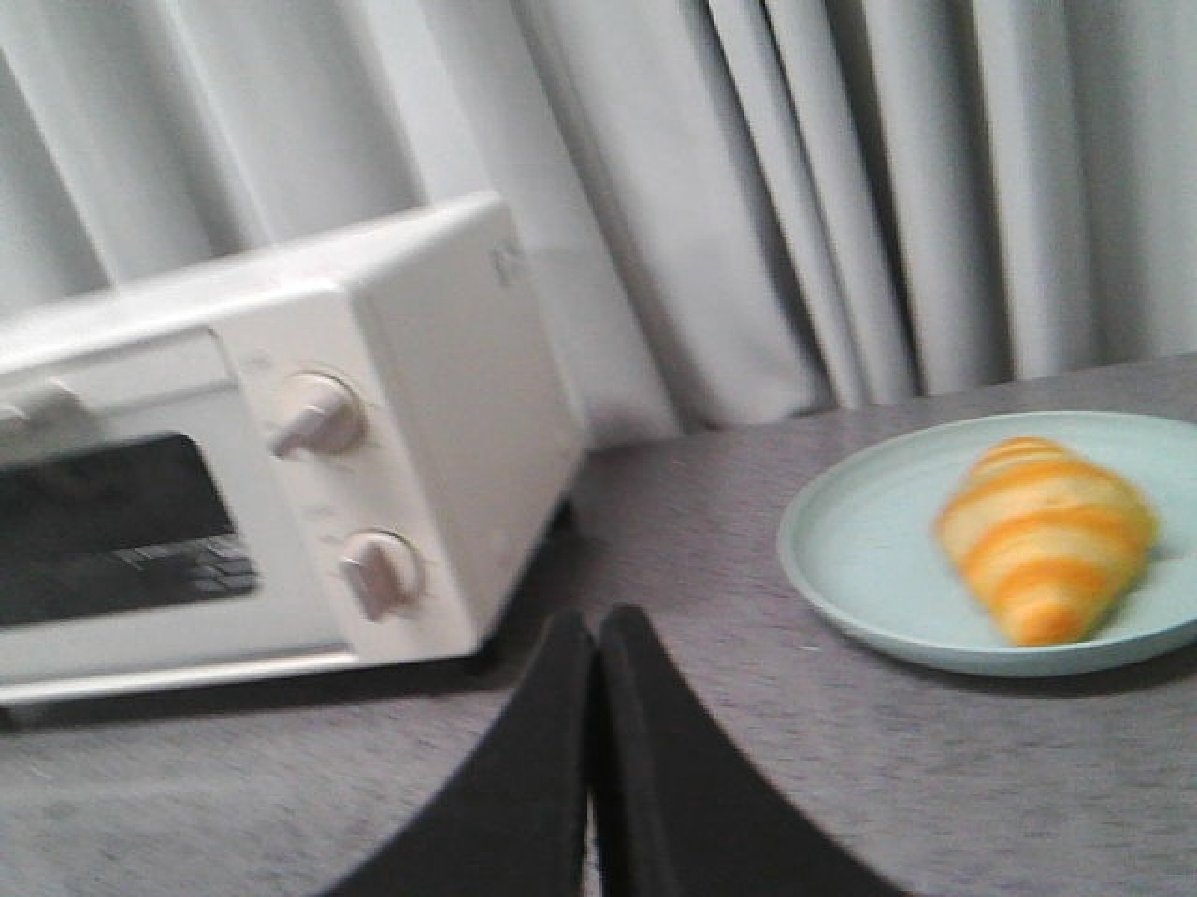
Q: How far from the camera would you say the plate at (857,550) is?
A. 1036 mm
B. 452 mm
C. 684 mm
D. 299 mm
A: B
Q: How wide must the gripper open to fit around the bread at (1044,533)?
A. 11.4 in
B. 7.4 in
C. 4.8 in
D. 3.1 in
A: D
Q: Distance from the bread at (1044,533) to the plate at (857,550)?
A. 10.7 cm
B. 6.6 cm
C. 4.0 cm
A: A
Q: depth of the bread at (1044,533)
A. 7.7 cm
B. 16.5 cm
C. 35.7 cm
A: C
